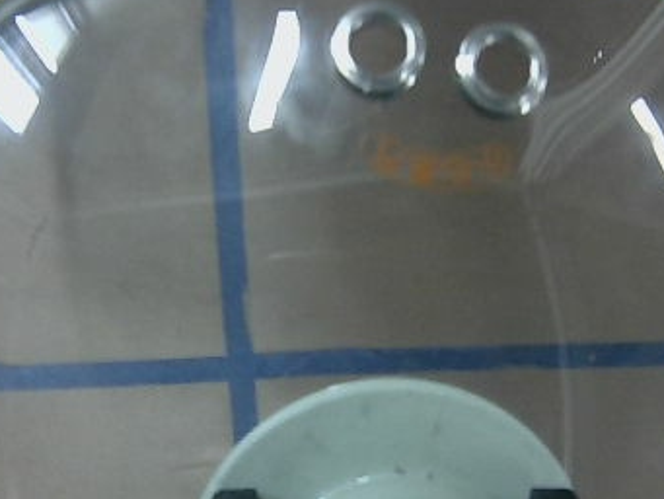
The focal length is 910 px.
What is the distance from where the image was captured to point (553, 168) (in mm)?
328

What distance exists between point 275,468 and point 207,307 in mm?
196

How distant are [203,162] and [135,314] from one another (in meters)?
0.062

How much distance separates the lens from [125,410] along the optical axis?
1.122 ft

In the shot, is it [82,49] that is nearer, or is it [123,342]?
[82,49]

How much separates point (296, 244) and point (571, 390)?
0.395 feet

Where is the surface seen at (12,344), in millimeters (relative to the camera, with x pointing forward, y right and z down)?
(334, -118, 35)

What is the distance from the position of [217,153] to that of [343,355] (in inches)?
3.46

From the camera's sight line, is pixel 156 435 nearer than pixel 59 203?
No

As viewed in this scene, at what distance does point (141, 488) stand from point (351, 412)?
22.8cm

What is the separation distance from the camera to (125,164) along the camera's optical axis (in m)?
0.322

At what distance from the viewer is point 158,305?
33.4cm

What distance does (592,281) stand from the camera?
0.339 m

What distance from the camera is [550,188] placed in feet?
1.081

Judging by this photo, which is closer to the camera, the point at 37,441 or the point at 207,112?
the point at 207,112

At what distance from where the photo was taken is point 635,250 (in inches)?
13.25

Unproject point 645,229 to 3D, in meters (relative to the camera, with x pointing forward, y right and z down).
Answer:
(0.334, 0.114, -0.007)

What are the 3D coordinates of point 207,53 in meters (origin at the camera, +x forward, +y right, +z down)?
(0.314, -0.042, -0.066)

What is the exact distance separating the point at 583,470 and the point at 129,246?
0.196 m

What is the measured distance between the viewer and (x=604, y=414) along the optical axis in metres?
0.351

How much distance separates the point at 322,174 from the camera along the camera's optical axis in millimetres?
326
